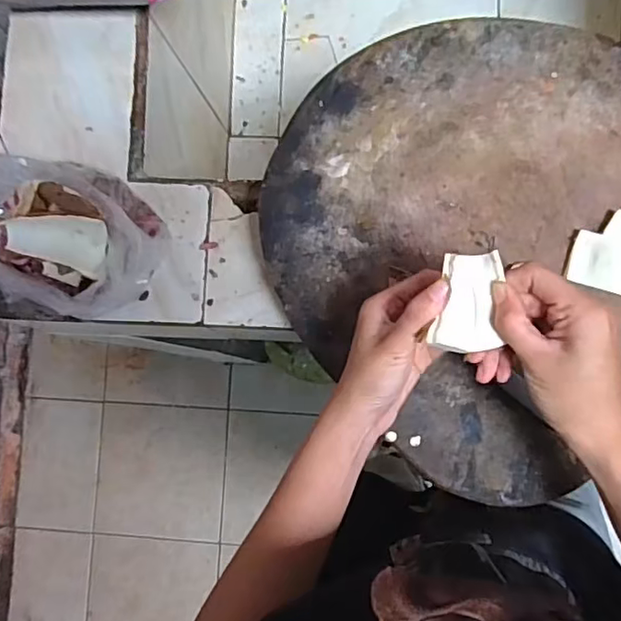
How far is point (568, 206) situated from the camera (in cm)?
44.7

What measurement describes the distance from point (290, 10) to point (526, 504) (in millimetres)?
736

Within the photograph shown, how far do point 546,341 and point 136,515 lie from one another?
1.189 metres

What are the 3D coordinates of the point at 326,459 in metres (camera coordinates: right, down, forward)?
(0.010, 0.093, 0.361)

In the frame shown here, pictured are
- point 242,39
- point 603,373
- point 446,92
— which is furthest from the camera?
point 242,39

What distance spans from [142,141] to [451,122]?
29.1cm

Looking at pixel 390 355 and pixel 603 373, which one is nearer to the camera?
pixel 603 373

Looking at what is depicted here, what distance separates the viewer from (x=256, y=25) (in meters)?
0.865

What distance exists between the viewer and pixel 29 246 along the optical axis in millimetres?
488

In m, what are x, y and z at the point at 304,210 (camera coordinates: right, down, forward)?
(-0.004, -0.080, 0.482)

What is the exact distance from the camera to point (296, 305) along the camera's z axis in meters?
0.470

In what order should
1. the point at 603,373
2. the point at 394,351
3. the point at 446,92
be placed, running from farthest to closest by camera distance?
the point at 446,92
the point at 394,351
the point at 603,373

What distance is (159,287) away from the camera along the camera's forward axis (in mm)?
543

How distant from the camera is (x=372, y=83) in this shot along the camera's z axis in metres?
0.485

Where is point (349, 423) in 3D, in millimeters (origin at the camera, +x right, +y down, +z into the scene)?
(25, 70, 359)

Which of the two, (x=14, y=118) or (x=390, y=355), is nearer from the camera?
(x=390, y=355)

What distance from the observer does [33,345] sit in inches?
52.50

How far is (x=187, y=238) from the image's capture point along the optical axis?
21.49 inches

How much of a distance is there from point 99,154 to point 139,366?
0.854 m

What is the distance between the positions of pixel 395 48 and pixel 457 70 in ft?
0.176

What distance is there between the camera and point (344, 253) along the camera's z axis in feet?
1.549

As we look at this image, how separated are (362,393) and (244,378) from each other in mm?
965

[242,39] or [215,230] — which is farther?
[242,39]
